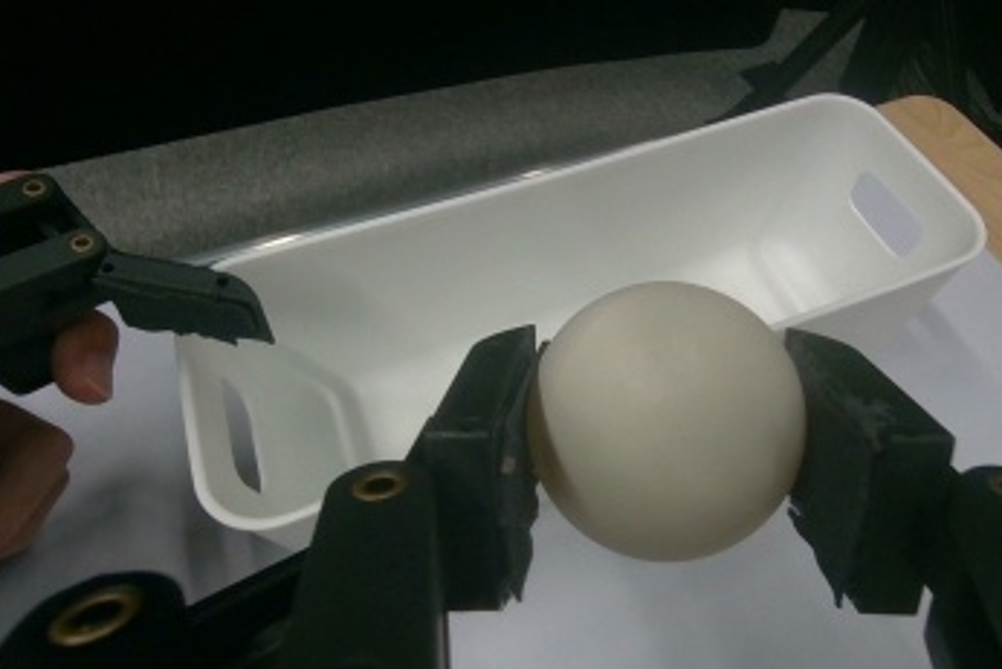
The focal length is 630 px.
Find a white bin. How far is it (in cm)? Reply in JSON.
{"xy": [786, 209], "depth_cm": 32.1}
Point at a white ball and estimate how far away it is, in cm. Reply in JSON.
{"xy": [667, 406], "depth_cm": 8.0}
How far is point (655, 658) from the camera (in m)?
0.241
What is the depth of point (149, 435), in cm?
28.3
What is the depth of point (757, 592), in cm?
25.5
